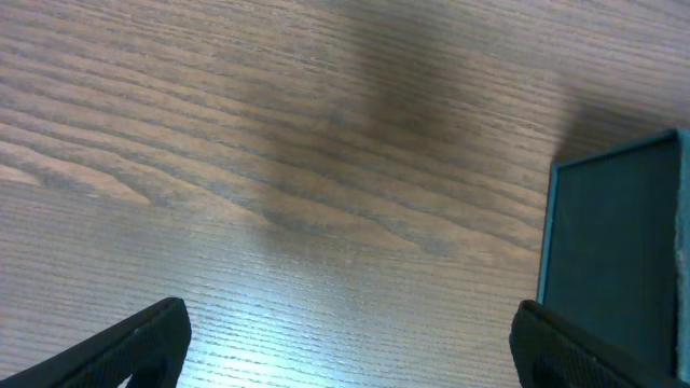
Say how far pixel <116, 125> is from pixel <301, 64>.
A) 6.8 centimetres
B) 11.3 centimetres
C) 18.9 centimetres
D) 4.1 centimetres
B
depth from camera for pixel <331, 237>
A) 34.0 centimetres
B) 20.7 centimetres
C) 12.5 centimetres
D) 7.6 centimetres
B
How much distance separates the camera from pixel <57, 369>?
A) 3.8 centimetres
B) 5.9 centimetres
B
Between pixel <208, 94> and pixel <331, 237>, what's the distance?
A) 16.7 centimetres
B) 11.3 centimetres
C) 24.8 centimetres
B
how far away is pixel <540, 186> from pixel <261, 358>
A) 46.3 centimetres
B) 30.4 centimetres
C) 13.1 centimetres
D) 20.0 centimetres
D
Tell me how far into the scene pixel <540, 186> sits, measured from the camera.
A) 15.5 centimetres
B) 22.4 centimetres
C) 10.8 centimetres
B
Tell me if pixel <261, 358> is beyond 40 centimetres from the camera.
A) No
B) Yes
A
